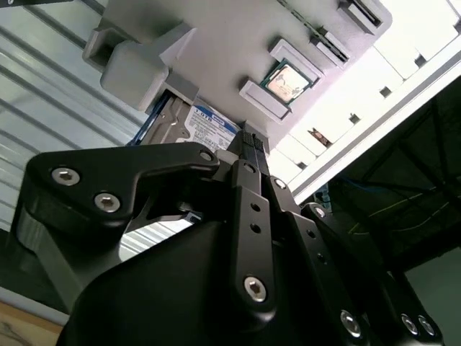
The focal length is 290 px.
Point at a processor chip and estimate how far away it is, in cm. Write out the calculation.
Pixel: (285, 83)
Edges: (273, 73), (300, 94)
Size in pixels = √((300 − 273)² + (94 − 73)²) = 34 px
Real size ≈ 3.4 cm
Depth = focal length × real size ÷ size in pixels = 290 × 3.4 ÷ 34 = 29.0 cm
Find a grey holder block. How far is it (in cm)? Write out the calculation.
Pixel: (252, 91)
Edges: (244, 85), (285, 117)
Size in pixels = √((285 − 244)² + (117 − 85)²) = 52 px
Real size ≈ 5.5 cm
Depth = focal length × real size ÷ size in pixels = 290 × 5.5 ÷ 52 = 30.7 cm
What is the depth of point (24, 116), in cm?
33.1
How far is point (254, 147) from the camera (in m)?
0.154
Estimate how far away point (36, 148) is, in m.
0.355
